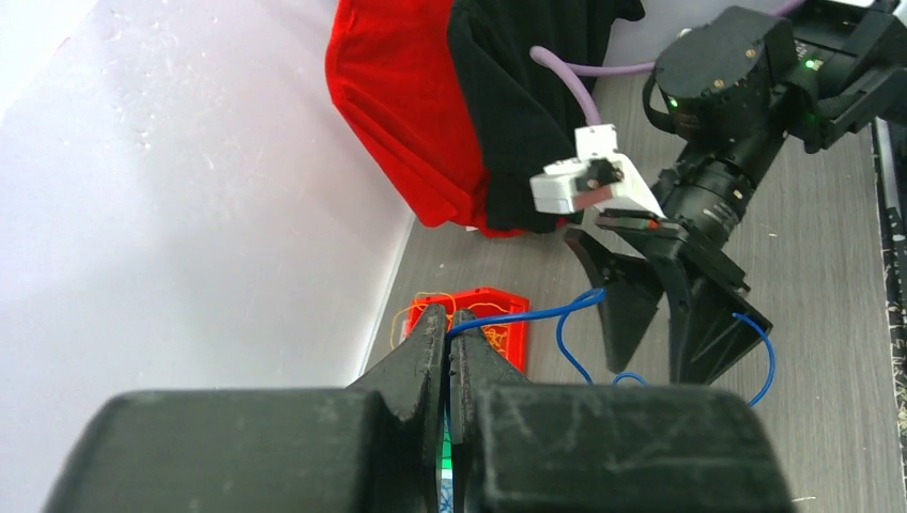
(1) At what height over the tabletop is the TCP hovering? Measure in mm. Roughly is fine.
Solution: Approximately 479 mm.
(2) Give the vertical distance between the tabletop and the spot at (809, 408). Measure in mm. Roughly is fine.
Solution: Approximately 0 mm.
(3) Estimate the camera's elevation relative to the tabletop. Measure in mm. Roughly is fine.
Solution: Approximately 592 mm.
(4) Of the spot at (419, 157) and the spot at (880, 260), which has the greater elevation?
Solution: The spot at (419, 157).
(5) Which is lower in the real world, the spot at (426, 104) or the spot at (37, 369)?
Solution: The spot at (426, 104).
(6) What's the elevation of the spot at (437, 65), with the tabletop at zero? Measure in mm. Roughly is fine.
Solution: Approximately 270 mm.
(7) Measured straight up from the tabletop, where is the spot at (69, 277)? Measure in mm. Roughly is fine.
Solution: Approximately 449 mm.
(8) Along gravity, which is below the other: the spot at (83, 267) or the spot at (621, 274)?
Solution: The spot at (621, 274).
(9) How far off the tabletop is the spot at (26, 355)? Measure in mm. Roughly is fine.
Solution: Approximately 445 mm.
